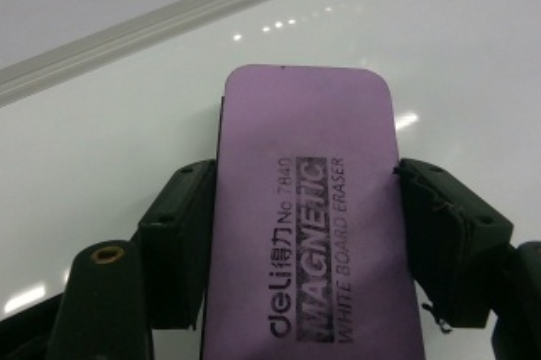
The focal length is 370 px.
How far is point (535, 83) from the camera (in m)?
0.143
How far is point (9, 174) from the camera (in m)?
0.132
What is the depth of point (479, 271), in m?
0.065
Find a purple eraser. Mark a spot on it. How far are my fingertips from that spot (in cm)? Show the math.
Where the fingertips would meet: at (305, 197), depth ≈ 11.2 cm
Purple eraser: at (313, 310), depth ≈ 7.6 cm
Forward = object depth − fingertip depth = 7.6 − 11.2 = -3.6 cm
Right of the fingertips ≈ -0.2 cm
Down from the fingertips ≈ 2.1 cm
Total distance = √(forward² + right² + down²) = √((-3.6)² + (-0.2)² + 2.1²) = 4.2 cm
